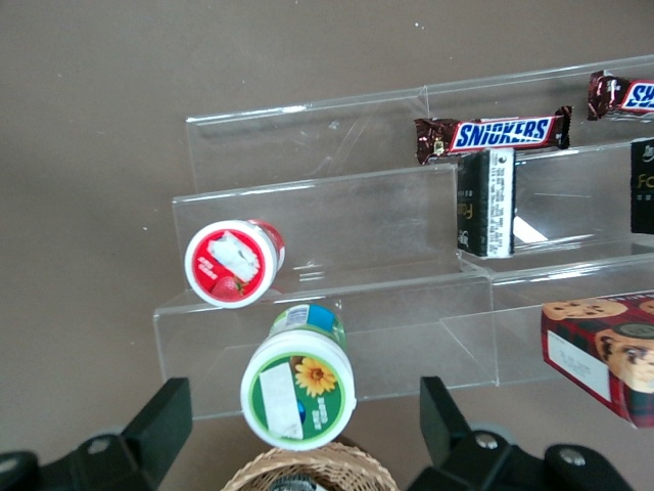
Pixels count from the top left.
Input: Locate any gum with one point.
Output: (297, 395)
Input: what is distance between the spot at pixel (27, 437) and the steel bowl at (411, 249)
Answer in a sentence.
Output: I don't see the steel bowl anywhere in the frame.
